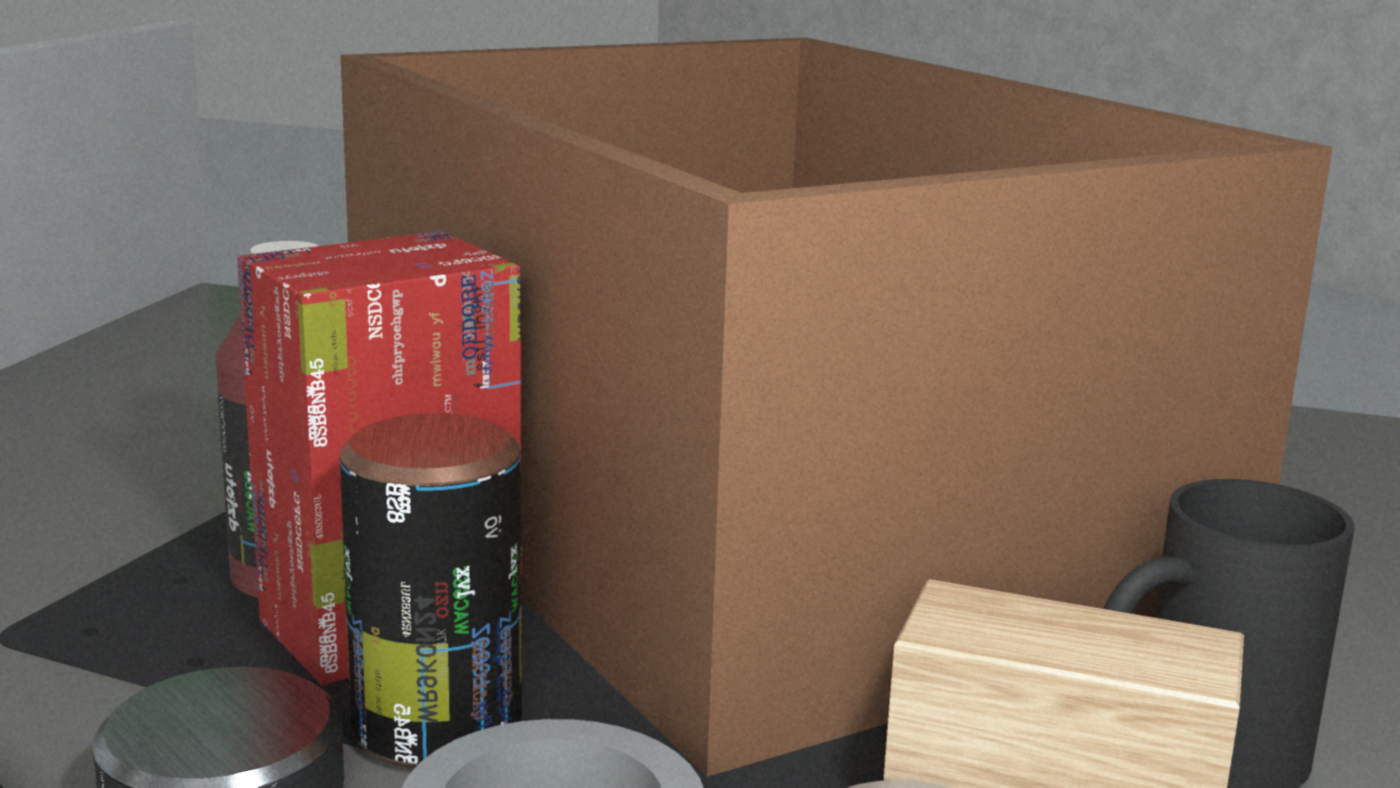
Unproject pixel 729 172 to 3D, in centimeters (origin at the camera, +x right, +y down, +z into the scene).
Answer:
(1.8, -13.6, 99.4)

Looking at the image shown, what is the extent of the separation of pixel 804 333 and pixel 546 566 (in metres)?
0.204

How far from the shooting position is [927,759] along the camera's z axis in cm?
55.0

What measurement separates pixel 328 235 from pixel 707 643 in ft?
12.344

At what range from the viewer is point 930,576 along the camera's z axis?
639 mm

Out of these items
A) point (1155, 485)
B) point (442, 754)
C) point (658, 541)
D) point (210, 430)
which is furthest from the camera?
point (210, 430)

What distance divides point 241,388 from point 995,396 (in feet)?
1.069

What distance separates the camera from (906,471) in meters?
0.616

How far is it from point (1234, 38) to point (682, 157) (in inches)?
137.74

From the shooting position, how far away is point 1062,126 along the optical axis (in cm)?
80.5

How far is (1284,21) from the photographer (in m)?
3.983

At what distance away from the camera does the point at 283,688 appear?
59.6cm

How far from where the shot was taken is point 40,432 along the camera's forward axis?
93.4cm

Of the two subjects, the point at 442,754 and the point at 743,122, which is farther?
the point at 743,122

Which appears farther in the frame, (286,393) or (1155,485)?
(1155,485)

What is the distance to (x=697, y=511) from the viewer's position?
588 millimetres

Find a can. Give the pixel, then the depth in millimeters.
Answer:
[431, 581], 580 millimeters

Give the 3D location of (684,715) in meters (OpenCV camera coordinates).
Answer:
(-0.006, 0.123, 0.620)
